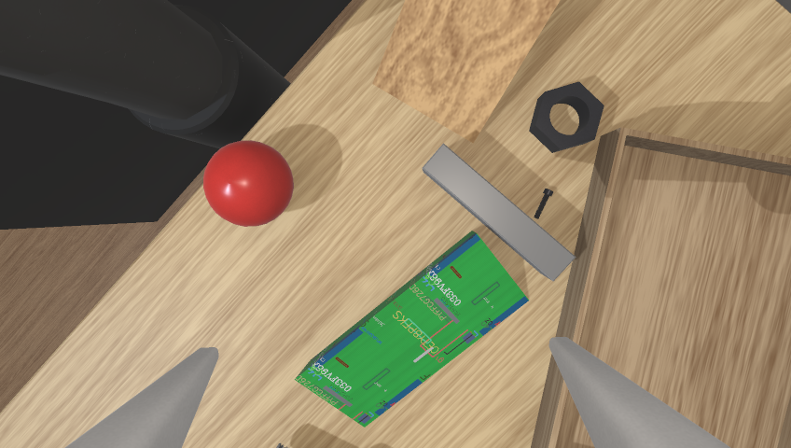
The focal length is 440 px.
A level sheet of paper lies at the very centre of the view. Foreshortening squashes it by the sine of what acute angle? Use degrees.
85°
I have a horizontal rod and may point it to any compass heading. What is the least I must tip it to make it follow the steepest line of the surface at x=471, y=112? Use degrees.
34°
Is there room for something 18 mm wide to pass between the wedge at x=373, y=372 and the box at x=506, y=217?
No
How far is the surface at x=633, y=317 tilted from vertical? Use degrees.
90°
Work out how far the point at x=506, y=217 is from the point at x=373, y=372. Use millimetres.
138 mm
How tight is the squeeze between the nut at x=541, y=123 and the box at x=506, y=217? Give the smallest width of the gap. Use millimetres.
47 mm
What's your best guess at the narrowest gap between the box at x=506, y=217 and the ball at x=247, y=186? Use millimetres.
87 mm
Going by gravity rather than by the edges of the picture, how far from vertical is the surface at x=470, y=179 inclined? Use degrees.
90°
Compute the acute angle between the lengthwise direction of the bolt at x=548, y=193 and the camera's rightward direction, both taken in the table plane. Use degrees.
66°
